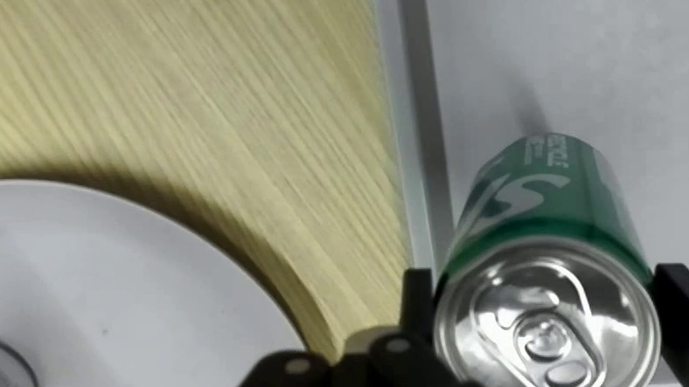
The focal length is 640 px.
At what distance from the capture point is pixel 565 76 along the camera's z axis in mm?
267

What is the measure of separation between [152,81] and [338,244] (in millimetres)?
113

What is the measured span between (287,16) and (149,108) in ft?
0.262

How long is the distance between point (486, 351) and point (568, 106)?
0.156 meters

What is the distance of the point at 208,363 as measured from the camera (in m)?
0.356

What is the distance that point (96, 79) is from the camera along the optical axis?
1.029 feet

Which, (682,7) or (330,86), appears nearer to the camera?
(682,7)

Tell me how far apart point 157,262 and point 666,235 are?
25.1 cm

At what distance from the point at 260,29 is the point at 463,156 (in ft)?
0.346

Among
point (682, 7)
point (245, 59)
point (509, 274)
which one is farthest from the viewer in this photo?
point (245, 59)

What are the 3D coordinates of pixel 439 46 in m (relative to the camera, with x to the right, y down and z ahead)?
(0.041, -0.063, 0.274)

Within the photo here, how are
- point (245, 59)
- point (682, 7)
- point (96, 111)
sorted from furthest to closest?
point (96, 111)
point (245, 59)
point (682, 7)

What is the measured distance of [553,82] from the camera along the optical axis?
0.269 m

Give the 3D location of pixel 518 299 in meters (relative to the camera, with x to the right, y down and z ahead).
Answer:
(0.041, 0.025, 0.147)

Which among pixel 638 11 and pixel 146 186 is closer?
pixel 638 11

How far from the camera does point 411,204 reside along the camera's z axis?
286mm

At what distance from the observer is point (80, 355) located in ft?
1.211

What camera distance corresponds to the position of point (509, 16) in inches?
10.39

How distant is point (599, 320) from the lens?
142 millimetres

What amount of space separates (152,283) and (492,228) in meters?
0.235

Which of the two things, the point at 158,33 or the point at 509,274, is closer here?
the point at 509,274

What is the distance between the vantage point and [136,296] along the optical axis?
0.348 meters

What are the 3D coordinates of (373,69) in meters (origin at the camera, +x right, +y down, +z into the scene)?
(0.014, -0.055, 0.286)
